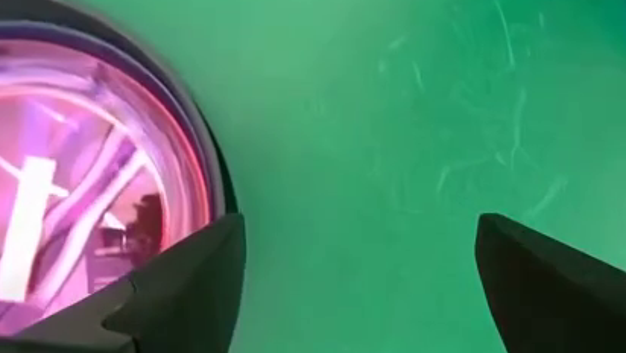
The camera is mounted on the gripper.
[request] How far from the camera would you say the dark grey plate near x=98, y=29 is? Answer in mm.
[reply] 218 mm
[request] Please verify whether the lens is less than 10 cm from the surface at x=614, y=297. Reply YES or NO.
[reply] YES
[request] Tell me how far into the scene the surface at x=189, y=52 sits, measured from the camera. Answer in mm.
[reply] 262 mm
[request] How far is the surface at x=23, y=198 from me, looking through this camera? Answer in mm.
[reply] 215 mm
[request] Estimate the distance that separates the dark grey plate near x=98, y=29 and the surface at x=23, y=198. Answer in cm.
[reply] 8.1 cm
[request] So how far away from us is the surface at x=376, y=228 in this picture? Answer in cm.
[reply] 28.3 cm
